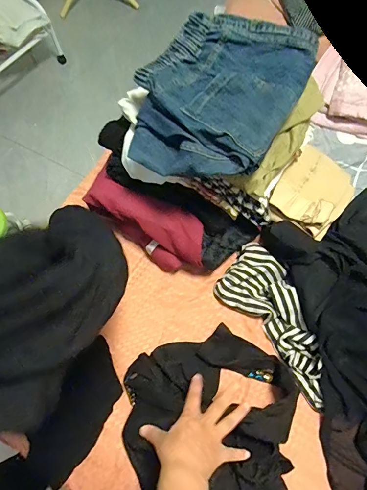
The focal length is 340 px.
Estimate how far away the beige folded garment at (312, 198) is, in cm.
71.5
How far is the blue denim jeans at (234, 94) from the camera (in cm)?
58.1
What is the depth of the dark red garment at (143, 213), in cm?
72.5
